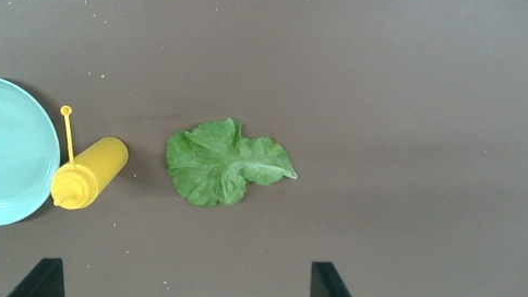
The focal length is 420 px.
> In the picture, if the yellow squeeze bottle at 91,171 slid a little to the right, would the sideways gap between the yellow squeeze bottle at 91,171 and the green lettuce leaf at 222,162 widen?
No.
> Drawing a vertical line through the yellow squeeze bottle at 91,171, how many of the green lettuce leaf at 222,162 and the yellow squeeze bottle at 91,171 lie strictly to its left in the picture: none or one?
None.
